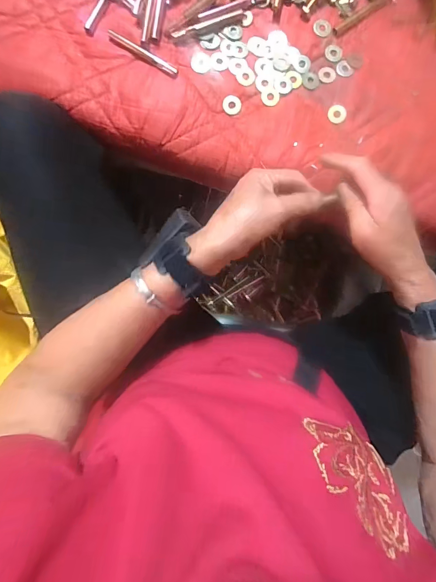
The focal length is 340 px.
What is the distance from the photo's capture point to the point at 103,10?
1.206ft

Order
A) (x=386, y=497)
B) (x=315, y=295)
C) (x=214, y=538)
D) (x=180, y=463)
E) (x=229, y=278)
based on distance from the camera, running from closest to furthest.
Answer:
(x=214, y=538) < (x=180, y=463) < (x=386, y=497) < (x=229, y=278) < (x=315, y=295)

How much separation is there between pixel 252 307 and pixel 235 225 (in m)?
0.452

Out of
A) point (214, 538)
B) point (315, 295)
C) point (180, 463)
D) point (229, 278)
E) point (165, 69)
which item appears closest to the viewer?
point (214, 538)

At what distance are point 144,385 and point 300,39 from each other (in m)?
0.423

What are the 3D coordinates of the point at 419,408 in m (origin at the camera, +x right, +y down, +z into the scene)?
(0.201, 0.112, 0.346)

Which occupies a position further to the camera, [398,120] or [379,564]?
[398,120]

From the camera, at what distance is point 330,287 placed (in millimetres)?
787

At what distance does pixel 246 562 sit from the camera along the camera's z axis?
198mm

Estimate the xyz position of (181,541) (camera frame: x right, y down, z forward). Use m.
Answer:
(-0.017, 0.125, 0.203)

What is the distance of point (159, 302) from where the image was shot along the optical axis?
32.0 centimetres

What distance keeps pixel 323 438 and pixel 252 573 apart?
0.115 meters

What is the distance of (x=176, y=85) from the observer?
371mm

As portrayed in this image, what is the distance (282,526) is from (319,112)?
393 mm

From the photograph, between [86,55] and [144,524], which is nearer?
[144,524]

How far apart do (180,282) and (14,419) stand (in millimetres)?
153

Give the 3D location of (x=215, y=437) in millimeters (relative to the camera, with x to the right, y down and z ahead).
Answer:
(0, 100, 266)

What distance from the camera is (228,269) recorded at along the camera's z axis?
71.5 cm

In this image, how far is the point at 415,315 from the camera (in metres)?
0.312

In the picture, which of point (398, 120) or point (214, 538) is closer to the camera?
point (214, 538)

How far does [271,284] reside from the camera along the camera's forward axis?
725 mm

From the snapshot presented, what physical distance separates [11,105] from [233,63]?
0.793 feet

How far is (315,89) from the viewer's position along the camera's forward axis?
14.82 inches
